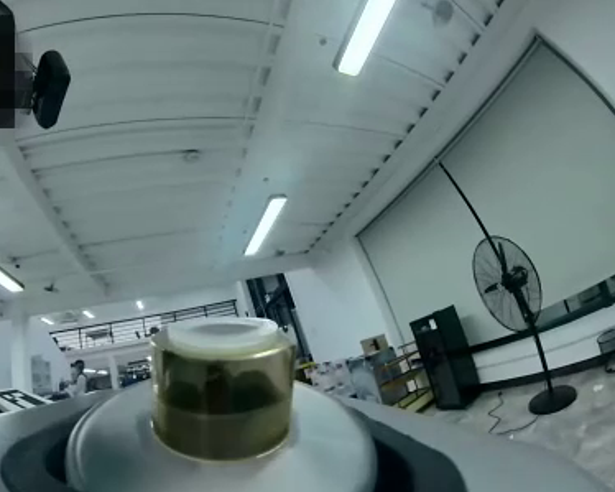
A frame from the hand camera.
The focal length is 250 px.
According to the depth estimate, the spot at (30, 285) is 2.05m from the camera.
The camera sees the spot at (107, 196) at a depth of 1.79m.
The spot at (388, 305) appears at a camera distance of 3.88m.
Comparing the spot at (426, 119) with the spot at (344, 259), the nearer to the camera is the spot at (426, 119).
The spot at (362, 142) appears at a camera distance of 2.79m.
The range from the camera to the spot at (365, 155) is 3.03m.
